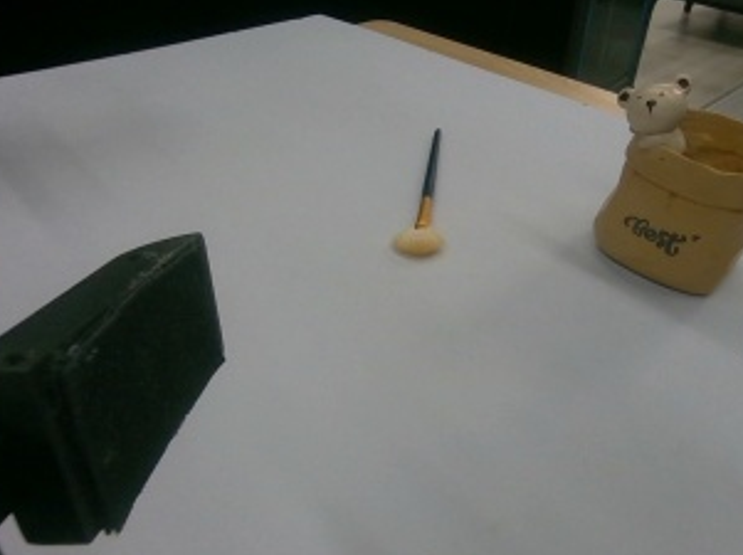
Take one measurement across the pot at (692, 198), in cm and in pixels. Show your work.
Physical size ≈ 9.7 cm
Edge pixels: (629, 270), (712, 115)
Apparent size = √((712 - 629)² + (270 - 115)²) = 176 px
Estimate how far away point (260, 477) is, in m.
0.20
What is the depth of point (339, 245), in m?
0.32
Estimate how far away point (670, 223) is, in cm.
27.4
